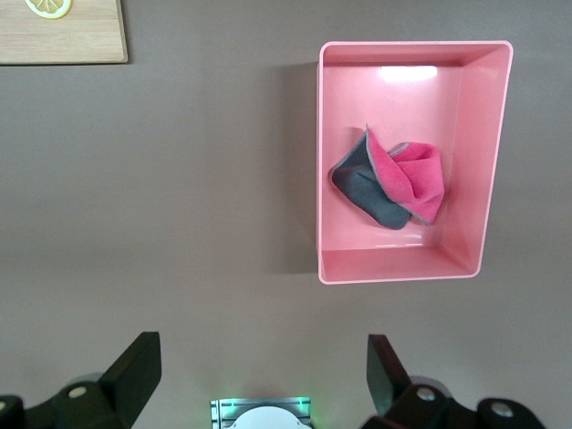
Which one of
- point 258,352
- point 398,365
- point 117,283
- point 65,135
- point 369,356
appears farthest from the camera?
point 258,352

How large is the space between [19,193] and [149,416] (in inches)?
18.57

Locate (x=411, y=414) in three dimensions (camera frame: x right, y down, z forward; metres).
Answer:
(0.034, 0.054, 0.094)

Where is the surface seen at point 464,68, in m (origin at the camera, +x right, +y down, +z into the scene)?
(0.269, -0.219, 0.522)

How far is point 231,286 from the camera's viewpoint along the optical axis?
613mm

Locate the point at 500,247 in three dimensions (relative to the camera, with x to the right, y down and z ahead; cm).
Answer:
(37.8, 5.9, 61.2)

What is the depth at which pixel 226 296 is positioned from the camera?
0.618m

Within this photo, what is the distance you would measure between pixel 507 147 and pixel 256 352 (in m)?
0.559

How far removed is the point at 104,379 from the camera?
0.377 ft

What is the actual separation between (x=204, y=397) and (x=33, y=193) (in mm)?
472

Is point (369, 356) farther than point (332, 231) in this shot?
No

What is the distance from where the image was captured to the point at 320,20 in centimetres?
50.0

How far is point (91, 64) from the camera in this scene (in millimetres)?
505

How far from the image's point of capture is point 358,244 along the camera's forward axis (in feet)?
1.978

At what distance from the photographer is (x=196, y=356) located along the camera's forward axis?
65.1cm

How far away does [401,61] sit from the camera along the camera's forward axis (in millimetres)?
520

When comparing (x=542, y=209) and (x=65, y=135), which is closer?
(x=65, y=135)

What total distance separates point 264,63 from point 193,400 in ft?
2.032

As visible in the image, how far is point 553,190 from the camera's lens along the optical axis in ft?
1.919

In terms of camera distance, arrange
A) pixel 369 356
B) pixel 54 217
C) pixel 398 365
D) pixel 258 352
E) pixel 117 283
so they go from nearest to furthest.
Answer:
1. pixel 398 365
2. pixel 369 356
3. pixel 54 217
4. pixel 117 283
5. pixel 258 352

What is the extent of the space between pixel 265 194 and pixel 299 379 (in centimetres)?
36.8

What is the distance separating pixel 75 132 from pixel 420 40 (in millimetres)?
531

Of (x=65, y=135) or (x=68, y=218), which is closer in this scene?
(x=65, y=135)
